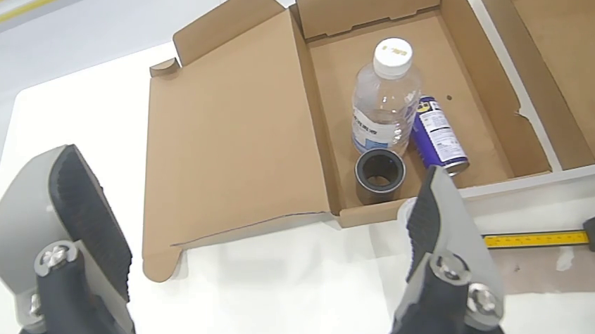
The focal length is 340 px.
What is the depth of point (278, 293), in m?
0.398
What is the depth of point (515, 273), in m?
0.339
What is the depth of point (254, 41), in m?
0.500
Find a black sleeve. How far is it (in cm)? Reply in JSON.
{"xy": [379, 178], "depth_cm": 37.6}
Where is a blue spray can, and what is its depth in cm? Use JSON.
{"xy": [439, 133], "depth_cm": 37.5}
